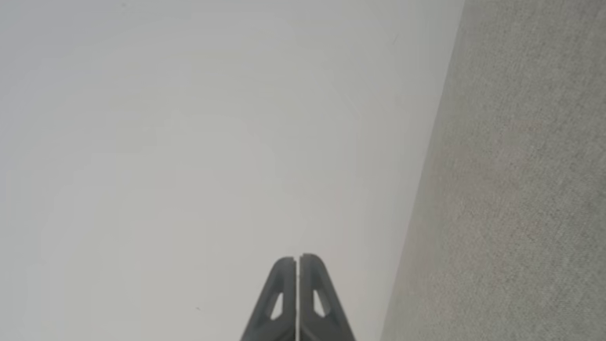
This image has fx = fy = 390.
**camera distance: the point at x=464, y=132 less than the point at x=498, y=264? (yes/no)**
no

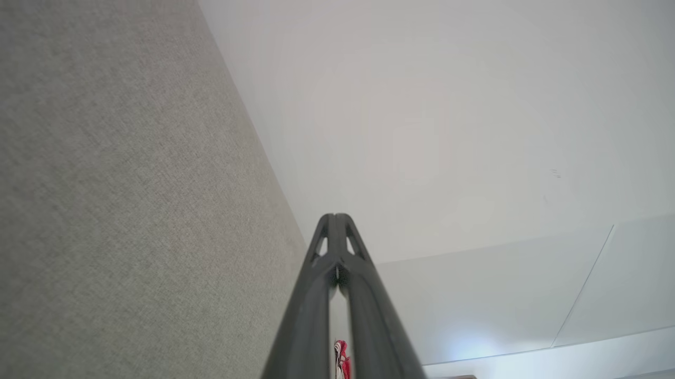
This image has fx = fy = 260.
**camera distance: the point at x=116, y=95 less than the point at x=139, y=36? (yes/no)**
yes

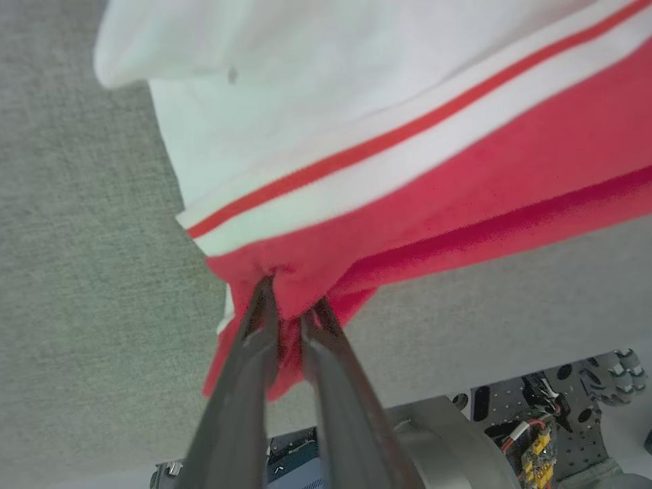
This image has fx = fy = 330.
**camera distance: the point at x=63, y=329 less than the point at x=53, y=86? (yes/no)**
no

